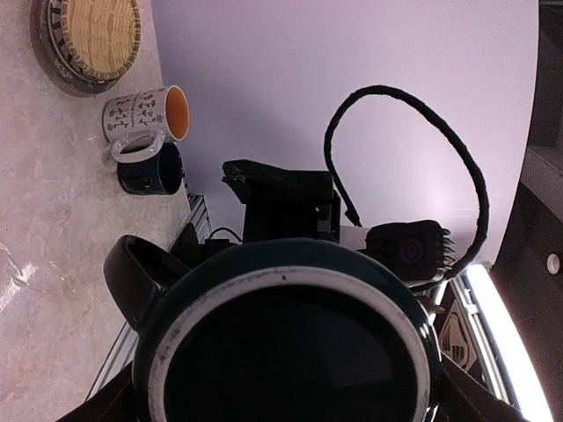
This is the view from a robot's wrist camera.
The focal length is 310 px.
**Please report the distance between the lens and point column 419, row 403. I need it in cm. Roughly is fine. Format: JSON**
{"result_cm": 7}

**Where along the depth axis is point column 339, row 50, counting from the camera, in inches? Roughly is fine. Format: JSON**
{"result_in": 24}

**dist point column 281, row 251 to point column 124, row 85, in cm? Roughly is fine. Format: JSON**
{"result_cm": 54}

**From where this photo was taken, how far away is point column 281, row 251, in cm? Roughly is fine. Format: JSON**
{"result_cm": 7}

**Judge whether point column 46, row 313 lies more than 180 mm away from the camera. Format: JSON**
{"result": true}

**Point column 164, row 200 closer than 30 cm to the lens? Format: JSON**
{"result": false}

